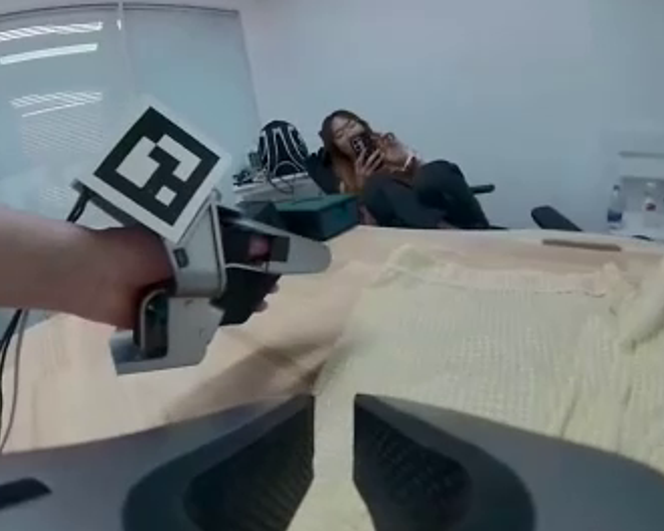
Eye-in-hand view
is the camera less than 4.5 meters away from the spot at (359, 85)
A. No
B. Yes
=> B
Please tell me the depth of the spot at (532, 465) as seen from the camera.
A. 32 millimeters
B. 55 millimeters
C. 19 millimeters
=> B
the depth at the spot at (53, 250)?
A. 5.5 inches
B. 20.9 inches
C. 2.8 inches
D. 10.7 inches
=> A
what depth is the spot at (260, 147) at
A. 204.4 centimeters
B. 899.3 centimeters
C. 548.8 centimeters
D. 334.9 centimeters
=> A
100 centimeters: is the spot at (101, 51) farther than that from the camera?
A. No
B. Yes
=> B
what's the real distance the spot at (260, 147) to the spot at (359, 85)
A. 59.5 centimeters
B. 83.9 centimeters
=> B
